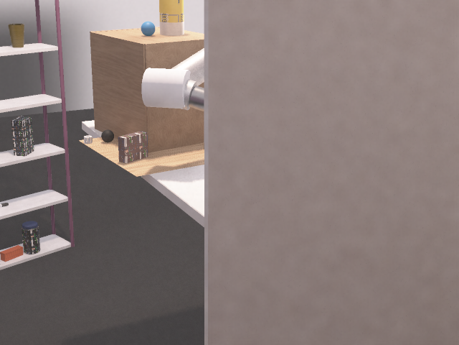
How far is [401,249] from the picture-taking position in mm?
1862

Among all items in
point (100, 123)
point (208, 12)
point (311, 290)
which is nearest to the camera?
point (208, 12)

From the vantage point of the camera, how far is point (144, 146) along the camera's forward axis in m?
2.016

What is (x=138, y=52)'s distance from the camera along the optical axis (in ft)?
6.593

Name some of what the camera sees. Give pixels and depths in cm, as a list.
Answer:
- box (133, 146): 198.1 cm

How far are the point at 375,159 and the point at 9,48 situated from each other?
2108 millimetres

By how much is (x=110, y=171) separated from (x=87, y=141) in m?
2.687

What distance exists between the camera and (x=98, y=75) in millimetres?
2245

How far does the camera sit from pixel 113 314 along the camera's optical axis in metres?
2.955

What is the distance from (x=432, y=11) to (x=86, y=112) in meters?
5.152

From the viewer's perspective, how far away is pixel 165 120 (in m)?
2.081

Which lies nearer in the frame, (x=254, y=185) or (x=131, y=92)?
(x=254, y=185)

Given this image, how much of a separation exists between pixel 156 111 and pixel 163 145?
0.355 ft

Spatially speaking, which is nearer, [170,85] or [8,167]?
[170,85]

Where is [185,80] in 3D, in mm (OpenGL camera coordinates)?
(-117, 242, -1848)

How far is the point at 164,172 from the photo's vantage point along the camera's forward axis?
1.902 meters

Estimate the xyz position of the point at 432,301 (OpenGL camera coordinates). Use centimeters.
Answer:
(57.5, -36.5, -197.9)

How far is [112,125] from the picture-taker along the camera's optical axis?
7.316 feet
